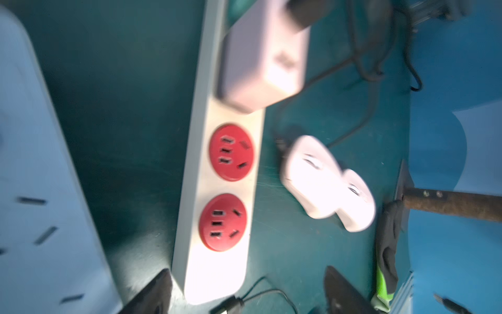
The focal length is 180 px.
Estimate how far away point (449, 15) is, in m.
0.411
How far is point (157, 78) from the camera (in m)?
0.116
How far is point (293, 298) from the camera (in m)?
0.211
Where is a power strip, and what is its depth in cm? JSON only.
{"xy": [208, 272], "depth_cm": 10.9}
